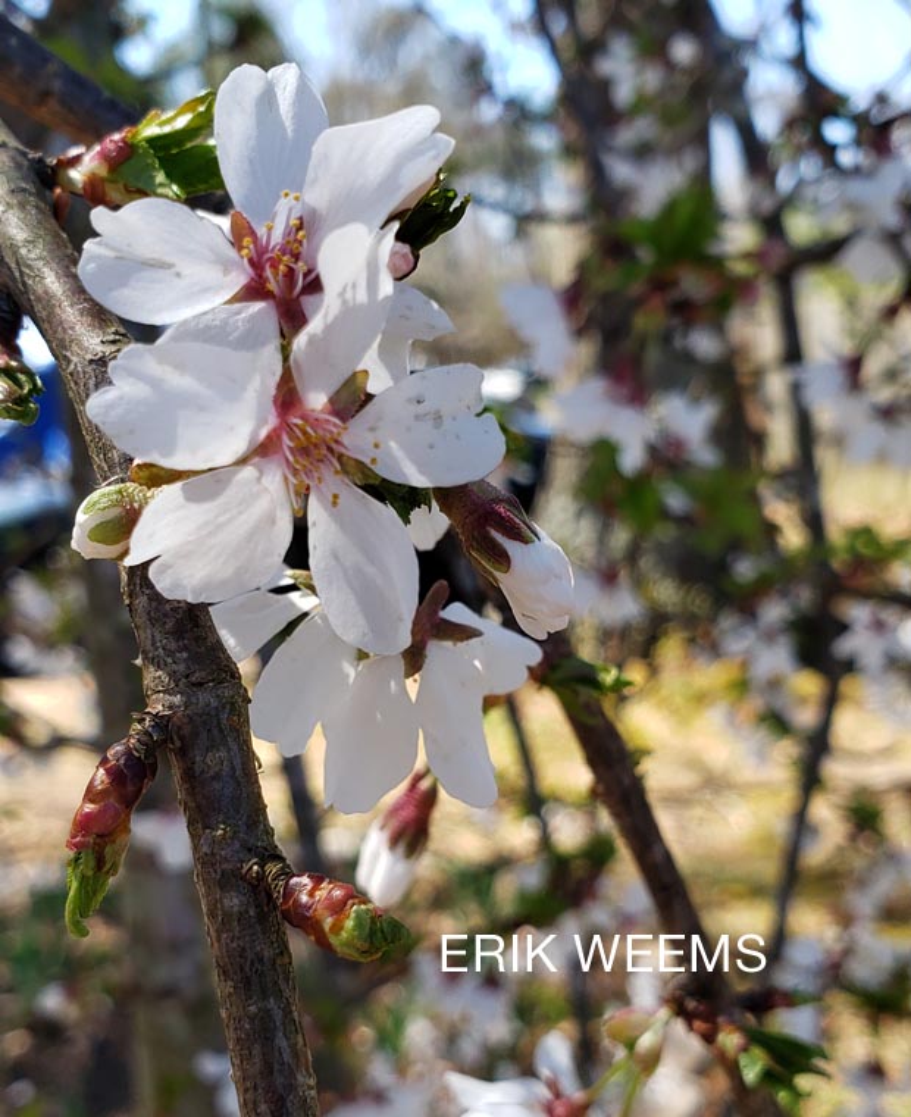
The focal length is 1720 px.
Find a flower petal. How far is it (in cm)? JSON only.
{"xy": [196, 390], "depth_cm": 13.9}
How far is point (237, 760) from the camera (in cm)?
14.2
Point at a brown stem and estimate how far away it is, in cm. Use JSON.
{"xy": [650, 853], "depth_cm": 20.9}
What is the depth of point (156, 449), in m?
0.139
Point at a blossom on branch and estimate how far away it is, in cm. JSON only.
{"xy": [287, 465], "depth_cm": 14.7}
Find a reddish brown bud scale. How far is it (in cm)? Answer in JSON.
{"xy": [107, 817], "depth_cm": 13.9}
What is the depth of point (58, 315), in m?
0.153
